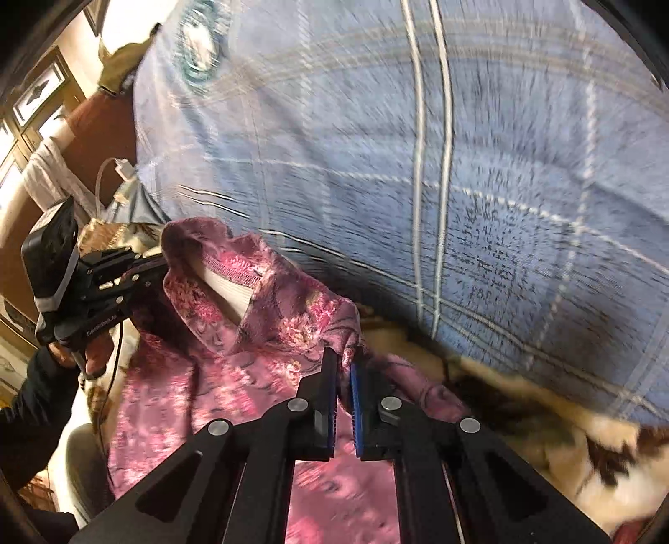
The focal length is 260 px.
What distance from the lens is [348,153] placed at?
14.2cm

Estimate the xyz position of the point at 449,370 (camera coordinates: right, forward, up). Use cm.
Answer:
(7.8, 16.6, -6.1)

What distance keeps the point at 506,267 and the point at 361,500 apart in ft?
0.511

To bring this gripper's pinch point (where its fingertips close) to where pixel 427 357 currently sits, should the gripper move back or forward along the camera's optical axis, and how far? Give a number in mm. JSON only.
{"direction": "forward", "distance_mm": 48}

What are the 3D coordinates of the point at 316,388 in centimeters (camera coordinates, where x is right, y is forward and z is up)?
(-0.9, 8.9, -3.8)

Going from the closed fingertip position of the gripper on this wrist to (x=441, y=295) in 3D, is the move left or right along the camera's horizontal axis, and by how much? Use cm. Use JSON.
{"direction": "right", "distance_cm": 6.1}

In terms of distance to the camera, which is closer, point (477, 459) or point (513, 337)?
point (477, 459)

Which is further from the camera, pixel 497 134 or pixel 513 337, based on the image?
pixel 513 337

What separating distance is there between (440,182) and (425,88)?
0.164 ft

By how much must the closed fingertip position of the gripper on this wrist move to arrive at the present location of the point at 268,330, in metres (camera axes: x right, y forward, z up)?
(-0.042, 0.013, 0.010)

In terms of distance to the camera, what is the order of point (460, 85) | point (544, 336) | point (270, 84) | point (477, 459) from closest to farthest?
point (477, 459), point (460, 85), point (544, 336), point (270, 84)

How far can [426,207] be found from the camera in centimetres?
12.8

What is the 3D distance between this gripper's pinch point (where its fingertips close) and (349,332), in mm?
16

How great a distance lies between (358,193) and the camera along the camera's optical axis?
154 millimetres

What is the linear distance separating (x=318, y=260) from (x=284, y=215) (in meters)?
0.051

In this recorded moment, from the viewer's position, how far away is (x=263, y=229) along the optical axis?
0.252 metres

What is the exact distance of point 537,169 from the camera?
7.8 centimetres

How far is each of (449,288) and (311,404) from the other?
10.6 centimetres

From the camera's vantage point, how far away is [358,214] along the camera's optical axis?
0.163 metres

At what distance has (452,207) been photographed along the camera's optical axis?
0.118 meters

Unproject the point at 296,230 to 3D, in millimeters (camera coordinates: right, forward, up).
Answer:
(-37, 216, 47)

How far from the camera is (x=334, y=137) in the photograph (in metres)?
0.141

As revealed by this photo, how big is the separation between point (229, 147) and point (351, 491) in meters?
0.306

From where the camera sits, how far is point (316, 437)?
0.068 meters

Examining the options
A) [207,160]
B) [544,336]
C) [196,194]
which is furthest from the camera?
[196,194]

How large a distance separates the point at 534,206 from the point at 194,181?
0.390m
